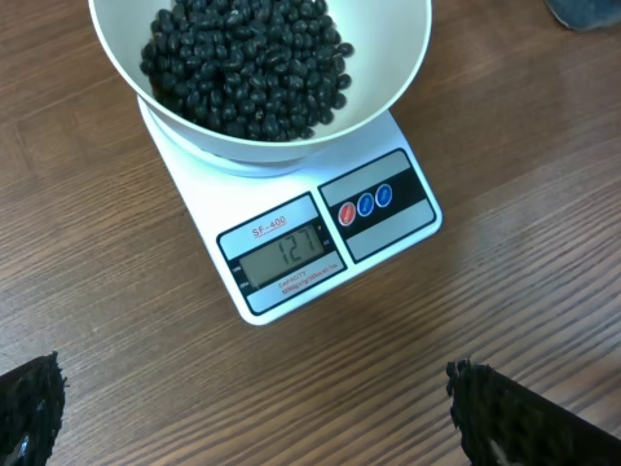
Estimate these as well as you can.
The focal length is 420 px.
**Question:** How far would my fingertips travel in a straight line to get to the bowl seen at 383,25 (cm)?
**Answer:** 22.8 cm

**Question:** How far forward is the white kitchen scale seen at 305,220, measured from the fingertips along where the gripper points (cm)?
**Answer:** 17.4 cm

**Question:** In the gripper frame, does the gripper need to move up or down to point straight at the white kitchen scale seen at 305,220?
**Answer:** down

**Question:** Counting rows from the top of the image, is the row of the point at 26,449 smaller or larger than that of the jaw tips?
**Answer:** larger

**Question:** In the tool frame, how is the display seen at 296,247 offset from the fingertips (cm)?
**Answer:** right by 1.9 cm, down by 5.3 cm, forward by 16.5 cm

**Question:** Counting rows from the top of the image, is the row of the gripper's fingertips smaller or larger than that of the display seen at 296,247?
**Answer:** larger

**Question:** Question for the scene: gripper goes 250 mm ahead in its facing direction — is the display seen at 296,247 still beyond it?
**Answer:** no

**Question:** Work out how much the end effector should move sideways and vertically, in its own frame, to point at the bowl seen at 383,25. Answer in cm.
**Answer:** right by 6.8 cm, up by 7.4 cm

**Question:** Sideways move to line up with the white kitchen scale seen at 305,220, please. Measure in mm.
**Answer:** right by 24 mm

